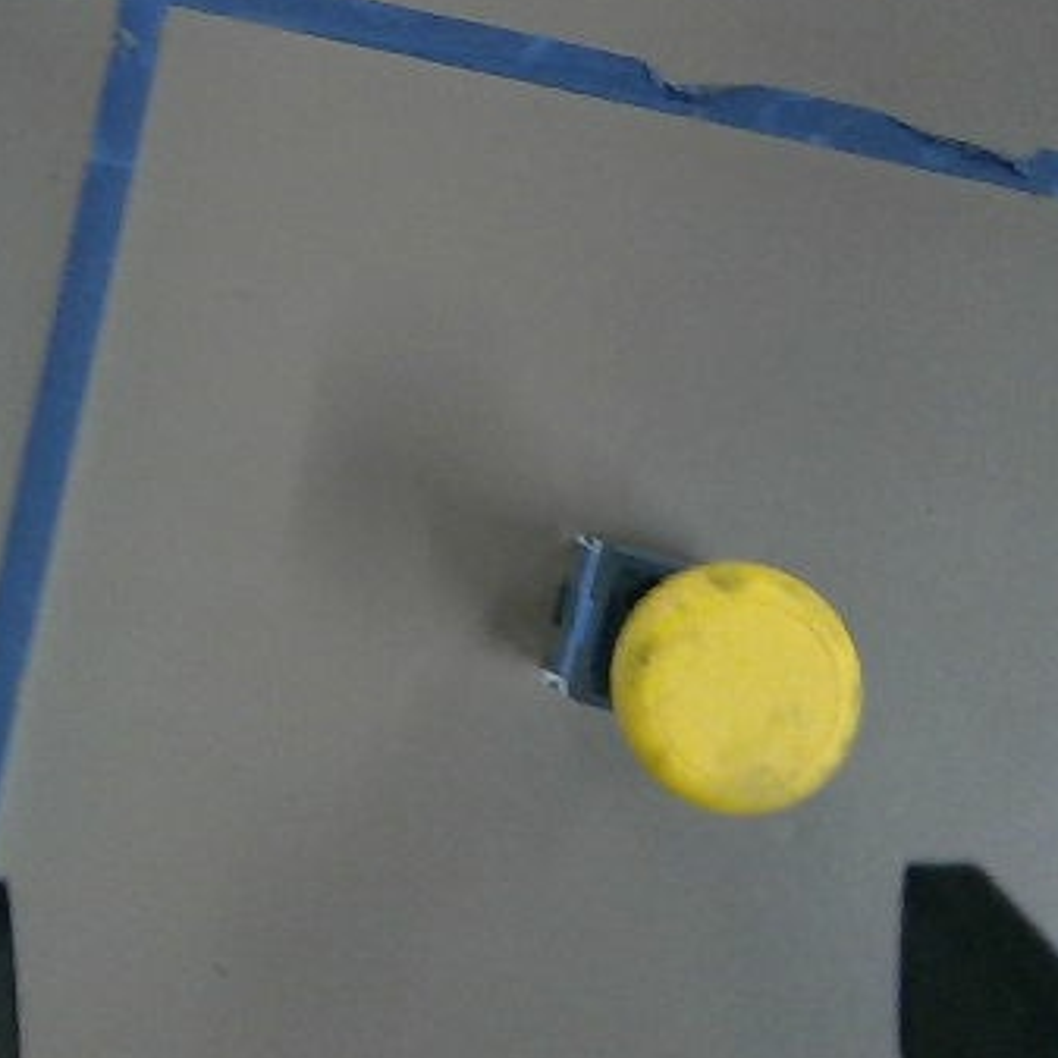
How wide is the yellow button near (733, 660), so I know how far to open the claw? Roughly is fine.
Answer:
0.04 m
